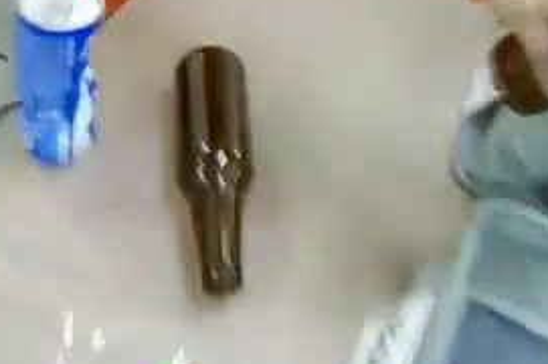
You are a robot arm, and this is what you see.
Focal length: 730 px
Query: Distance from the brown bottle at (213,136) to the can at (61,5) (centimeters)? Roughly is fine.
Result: 14
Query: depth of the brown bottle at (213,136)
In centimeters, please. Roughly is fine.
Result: 48
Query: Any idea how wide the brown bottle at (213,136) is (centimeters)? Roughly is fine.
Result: 5
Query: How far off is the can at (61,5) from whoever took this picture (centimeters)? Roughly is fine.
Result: 39
